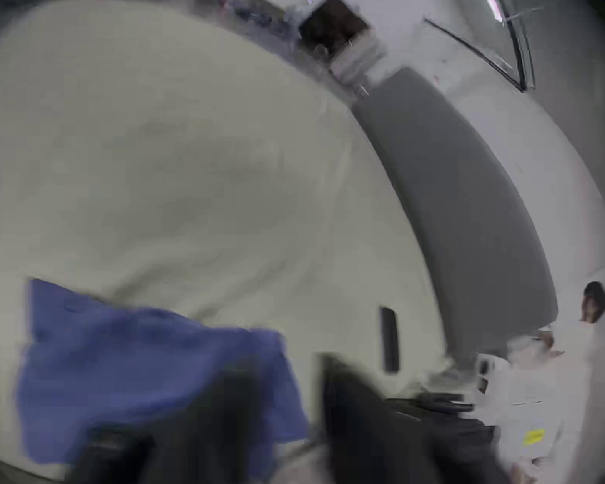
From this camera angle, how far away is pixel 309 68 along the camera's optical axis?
398.4cm

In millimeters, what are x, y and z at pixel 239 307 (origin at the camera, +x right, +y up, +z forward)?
(-77, -80, 252)

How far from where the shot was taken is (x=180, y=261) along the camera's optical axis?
0.740ft

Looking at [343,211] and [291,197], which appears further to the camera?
[343,211]

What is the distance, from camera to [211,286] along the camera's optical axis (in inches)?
9.41

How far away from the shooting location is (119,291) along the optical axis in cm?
16.4

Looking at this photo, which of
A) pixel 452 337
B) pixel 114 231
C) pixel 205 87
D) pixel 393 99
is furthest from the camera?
pixel 393 99

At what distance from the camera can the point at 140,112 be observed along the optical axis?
25.4 cm

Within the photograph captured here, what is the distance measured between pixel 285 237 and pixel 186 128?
0.846ft

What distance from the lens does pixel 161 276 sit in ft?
0.665

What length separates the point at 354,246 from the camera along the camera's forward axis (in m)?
0.502

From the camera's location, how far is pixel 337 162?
2.148 feet

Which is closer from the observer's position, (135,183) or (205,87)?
(135,183)

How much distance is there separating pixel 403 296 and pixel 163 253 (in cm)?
60.2

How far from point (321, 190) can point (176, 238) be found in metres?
0.357

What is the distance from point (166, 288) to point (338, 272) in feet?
0.999

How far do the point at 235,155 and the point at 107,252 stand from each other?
0.880 feet

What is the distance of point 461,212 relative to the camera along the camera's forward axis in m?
0.737

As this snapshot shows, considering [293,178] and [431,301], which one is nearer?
[293,178]

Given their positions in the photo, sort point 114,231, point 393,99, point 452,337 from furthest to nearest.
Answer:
point 393,99 → point 452,337 → point 114,231

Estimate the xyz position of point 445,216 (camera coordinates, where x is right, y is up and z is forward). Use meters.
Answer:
(0.594, 0.116, 0.788)

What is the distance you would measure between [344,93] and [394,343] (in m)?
6.391

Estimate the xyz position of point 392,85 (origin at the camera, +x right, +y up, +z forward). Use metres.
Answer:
(0.548, 0.938, 1.038)
